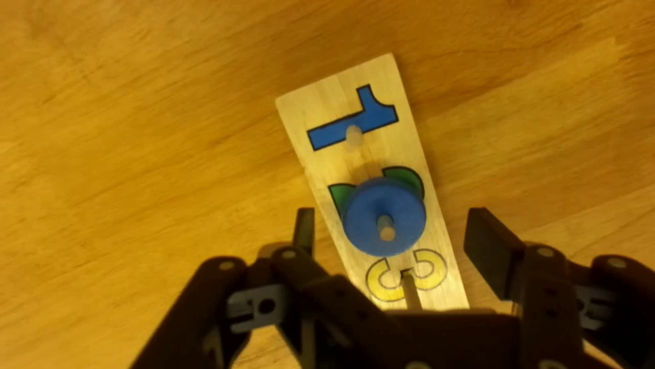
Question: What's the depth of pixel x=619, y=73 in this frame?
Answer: Approximately 166 mm.

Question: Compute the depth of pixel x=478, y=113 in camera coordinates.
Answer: Approximately 173 mm.

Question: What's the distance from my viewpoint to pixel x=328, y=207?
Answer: Approximately 186 mm.

